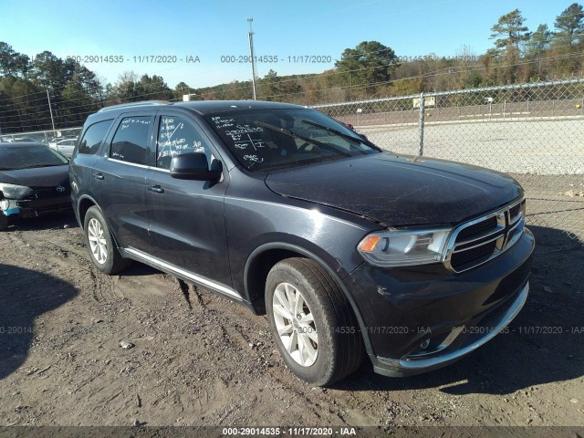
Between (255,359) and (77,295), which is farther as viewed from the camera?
(77,295)

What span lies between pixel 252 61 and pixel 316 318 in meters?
24.3

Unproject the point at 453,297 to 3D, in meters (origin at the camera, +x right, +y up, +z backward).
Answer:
(0.88, -0.43, -2.36)

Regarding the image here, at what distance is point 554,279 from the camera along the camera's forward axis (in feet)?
13.5

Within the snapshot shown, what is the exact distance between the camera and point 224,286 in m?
3.37

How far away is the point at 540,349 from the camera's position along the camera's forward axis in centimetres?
309

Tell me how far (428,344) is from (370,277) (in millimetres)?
543

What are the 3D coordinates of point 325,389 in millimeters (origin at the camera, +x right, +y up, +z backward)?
(219, -1117, -2818)

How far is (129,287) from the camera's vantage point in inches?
185

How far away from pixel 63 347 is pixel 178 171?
180cm

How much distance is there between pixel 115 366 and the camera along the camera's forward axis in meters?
3.22

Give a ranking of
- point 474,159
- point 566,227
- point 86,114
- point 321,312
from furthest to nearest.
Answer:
point 86,114
point 474,159
point 566,227
point 321,312

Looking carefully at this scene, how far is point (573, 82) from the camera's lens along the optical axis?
5.18m

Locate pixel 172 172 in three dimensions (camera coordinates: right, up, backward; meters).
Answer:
(-0.88, 0.34, -3.17)

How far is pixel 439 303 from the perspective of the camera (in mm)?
2332

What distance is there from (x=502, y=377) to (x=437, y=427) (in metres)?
0.69

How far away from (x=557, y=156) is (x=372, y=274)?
1266cm

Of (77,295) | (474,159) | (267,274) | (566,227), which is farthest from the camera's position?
(474,159)

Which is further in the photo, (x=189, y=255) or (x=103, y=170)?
(x=103, y=170)

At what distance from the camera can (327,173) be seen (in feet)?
10.1

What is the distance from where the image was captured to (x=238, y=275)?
3145 millimetres

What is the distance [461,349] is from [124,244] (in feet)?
11.4
